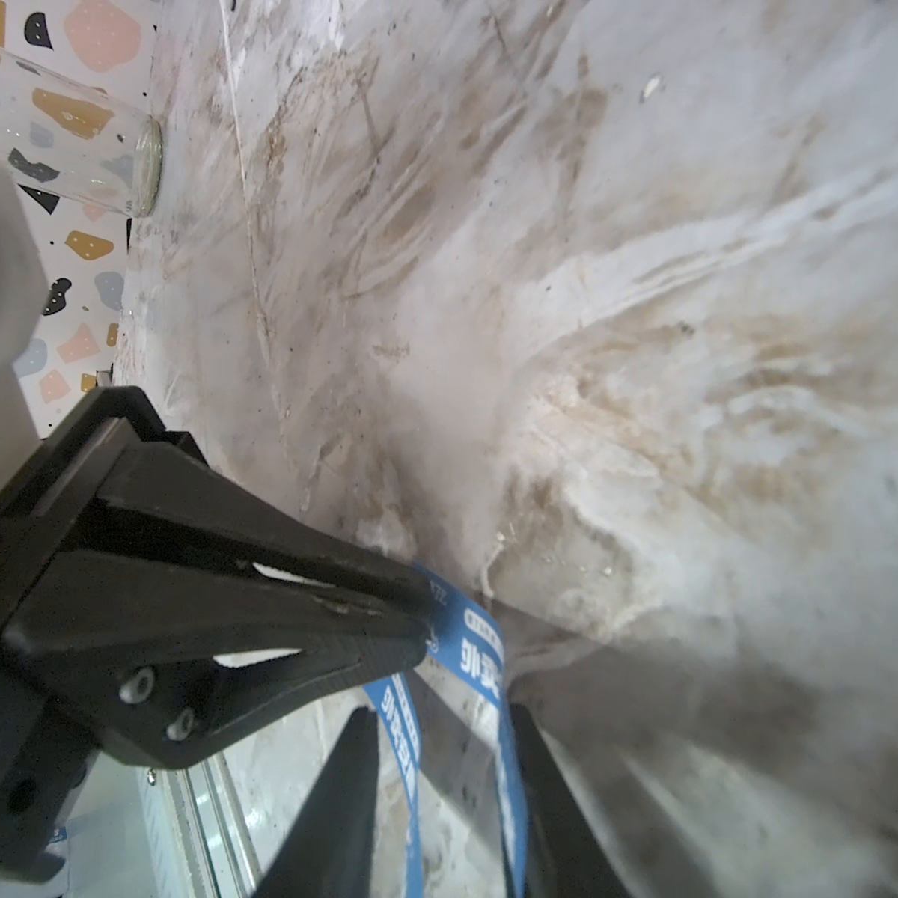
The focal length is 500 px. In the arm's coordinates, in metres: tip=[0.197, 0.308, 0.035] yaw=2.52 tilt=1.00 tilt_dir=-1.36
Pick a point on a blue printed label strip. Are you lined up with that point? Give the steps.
Blue printed label strip: pixel (466, 640)
Where the gripper would land if it went straight down: (514, 707)
Gap right in the picture ≈ -0.012 m
Gap up in the picture ≈ 0.011 m
Picture right, in the arm's axes = (cos(yaw), sin(yaw)) = (cos(2.52), sin(2.52)) = (-0.813, 0.582)
Picture up, in the arm's axes = (-sin(yaw), cos(yaw)) = (-0.582, -0.813)
Move = gap right * picture right + gap up * picture up = -0.012 * (-0.813, 0.582) + 0.011 * (-0.582, -0.813) = (0.003, -0.016) m
New position = tip + move = (0.197, 0.308) + (0.003, -0.016) = (0.200, 0.292) m
Distance to move = sqrt(0.003^2 + (-0.016)^2) = 0.016 m
Lined up (within 0.02 m)? 0.016 < 0.02, so yes
